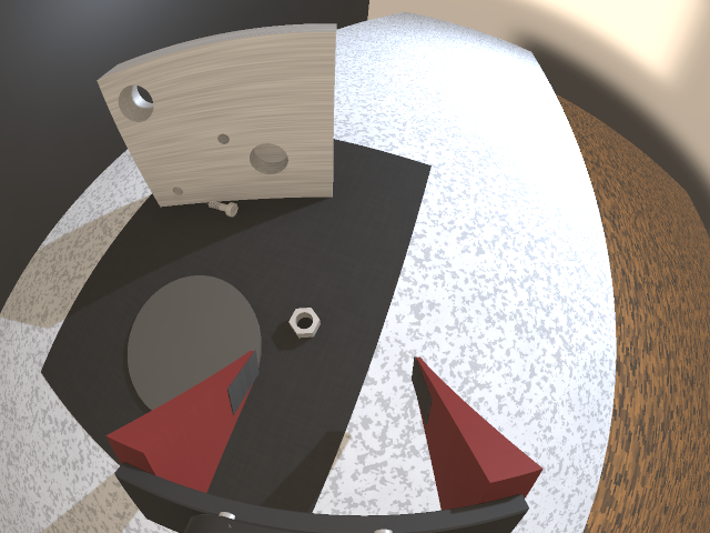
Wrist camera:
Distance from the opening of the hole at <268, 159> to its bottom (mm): 15
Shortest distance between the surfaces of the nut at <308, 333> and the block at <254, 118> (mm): 100
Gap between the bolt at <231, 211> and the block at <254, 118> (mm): 4
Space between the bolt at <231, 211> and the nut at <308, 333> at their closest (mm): 98
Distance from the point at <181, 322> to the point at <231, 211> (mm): 93
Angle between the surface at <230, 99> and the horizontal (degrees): 90
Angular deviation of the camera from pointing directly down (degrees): 31
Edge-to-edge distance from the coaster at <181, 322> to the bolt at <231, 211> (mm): 54
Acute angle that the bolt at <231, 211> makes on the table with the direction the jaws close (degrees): 17
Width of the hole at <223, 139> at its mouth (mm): 9
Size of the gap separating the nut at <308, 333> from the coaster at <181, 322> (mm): 20
